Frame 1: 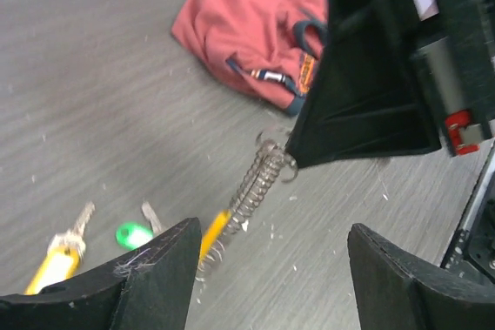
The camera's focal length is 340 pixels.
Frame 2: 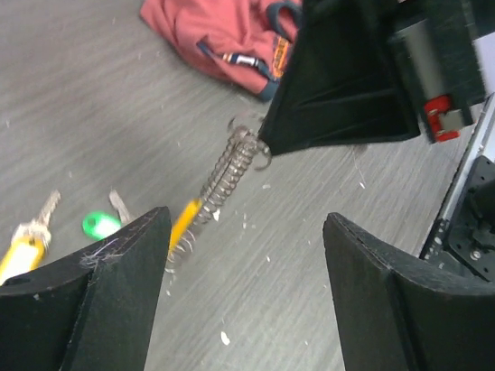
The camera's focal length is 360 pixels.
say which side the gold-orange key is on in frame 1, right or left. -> left
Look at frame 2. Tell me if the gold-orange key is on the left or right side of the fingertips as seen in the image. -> left
